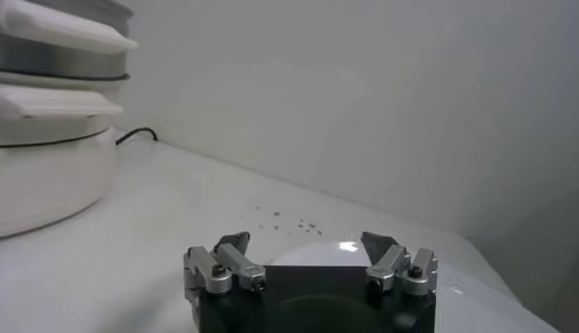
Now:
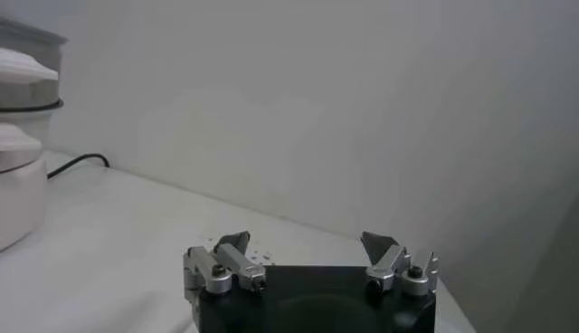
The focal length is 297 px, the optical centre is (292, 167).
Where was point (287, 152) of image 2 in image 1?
[328, 127]
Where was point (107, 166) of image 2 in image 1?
[155, 139]
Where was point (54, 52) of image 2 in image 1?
[123, 26]
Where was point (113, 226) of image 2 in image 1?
[170, 193]
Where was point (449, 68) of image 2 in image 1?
[502, 40]
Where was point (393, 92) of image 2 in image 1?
[439, 66]
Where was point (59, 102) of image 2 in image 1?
[126, 76]
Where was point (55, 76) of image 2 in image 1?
[135, 47]
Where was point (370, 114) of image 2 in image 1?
[415, 89]
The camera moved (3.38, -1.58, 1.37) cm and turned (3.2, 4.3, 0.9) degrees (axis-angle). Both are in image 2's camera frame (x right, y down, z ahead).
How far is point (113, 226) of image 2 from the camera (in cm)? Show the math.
Same point in image 1: (170, 193)
Lens distortion: small
Without the rotation = (170, 193) rotated by (-3.2, -4.3, -0.9) degrees = (143, 213)
Shift in x = 143 - 113 = 30 px
Pixels from centre = 143 - 292 = -149 px
Depth = (focal length * move right - pixels from centre * move ahead) / shift = (297 * 3.38 - (-149) * 1.37) / 30 = (1003.86 - (-204.13)) / 30 = 1207.99 / 30 = 40.3 cm
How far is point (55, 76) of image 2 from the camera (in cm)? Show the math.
Same point in image 1: (135, 47)
Lens distortion: small
Without the rotation = (135, 47) rotated by (-3.2, -4.3, -0.9) degrees = (107, 64)
Shift in x = 107 - 55 = 52 px
Pixels from centre = 107 - 292 = -185 px
Depth = (focal length * move right - pixels from centre * move ahead) / shift = (297 * 3.38 - (-185) * 1.37) / 52 = (1003.86 - (-253.45)) / 52 = 1257.31 / 52 = 24.2 cm
